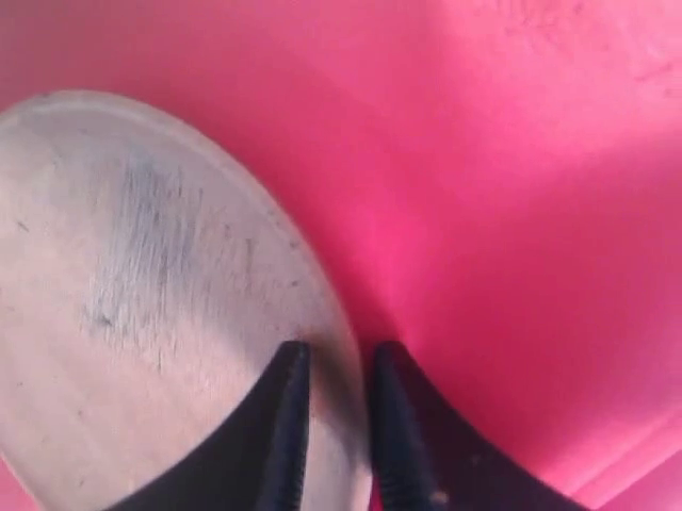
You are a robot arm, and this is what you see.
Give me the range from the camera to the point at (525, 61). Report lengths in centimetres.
approximately 8 centimetres

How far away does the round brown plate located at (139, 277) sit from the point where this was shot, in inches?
approximately 5 inches

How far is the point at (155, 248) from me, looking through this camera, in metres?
approximately 0.13 metres

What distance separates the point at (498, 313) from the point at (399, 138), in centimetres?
approximately 4 centimetres

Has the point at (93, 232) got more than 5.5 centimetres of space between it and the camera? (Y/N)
Y

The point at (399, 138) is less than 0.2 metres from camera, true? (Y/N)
Y

